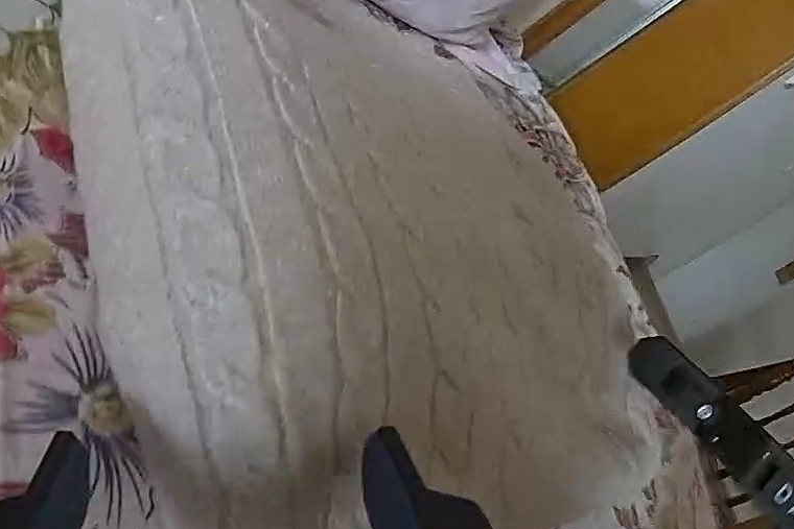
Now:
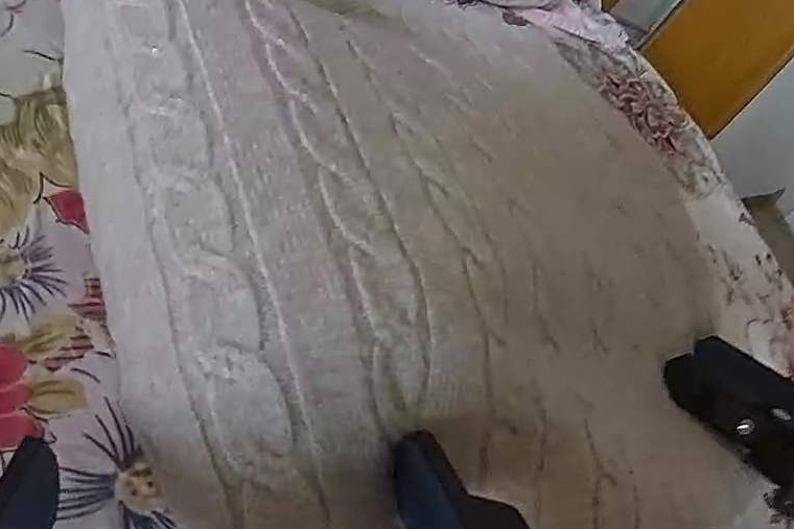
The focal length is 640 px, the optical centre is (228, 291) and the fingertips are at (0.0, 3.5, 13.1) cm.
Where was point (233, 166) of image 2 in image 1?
[224, 126]
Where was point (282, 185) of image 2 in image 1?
[265, 150]
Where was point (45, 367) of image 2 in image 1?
[21, 287]
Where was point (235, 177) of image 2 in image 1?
[225, 136]
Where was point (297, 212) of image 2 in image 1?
[277, 176]
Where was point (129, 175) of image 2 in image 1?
[127, 124]
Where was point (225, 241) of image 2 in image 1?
[215, 190]
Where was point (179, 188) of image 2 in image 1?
[175, 139]
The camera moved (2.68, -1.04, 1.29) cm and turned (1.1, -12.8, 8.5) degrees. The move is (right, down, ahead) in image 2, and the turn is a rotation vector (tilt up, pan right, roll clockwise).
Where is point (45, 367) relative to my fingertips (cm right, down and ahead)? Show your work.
In image 1: (21, 287)
Lens distortion: small
Without the rotation = (21, 287) rotated by (-1.1, 12.8, -8.5) degrees = (173, 318)
Shift in x = 173 - 45 = 128 px
Pixels from centre = 173 - 228 = -55 px
Depth = (focal length * move right - pixels from centre * move ahead) / shift = (640 * 2.68 - (-55) * 1.29) / 128 = (1715.2 - (-70.95)) / 128 = 1786.15 / 128 = 14.0 cm
Right of the camera = (x - centre x) * depth / focal length = (45 - 228) * 14.0 / 640 = -4.0 cm
Down from the camera = (y - centre y) * depth / focal length = (367 - 291) * 14.0 / 640 = 1.7 cm
Offset = (right, down, depth) - fingertips = (-4.0, 1.7, 14.0) - (0.0, 3.5, 13.1) = (-4.0, -1.8, 0.9) cm
Between the fingers? maybe
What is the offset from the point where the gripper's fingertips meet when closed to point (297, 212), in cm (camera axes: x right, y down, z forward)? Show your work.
In image 1: (277, 176)
Lens distortion: small
Without the rotation = (277, 176) rotated by (-1.1, 12.8, -8.5) degrees = (407, 167)
Shift in x = 407 - 297 = 110 px
Pixels from centre = 407 - 228 = 179 px
Depth = (focal length * move right - pixels from centre * move ahead) / shift = (640 * 2.68 - 179 * 1.29) / 110 = (1715.2 - 230.91) / 110 = 1484.29 / 110 = 13.5 cm
Right of the camera = (x - centre x) * depth / focal length = (297 - 228) * 13.5 / 640 = 1.5 cm
Down from the camera = (y - centre y) * depth / focal length = (212 - 291) * 13.5 / 640 = -1.7 cm
Offset = (right, down, depth) - fingertips = (1.5, -1.7, 13.5) - (0.0, 3.5, 13.1) = (1.5, -5.2, 0.4) cm
Between the fingers? no
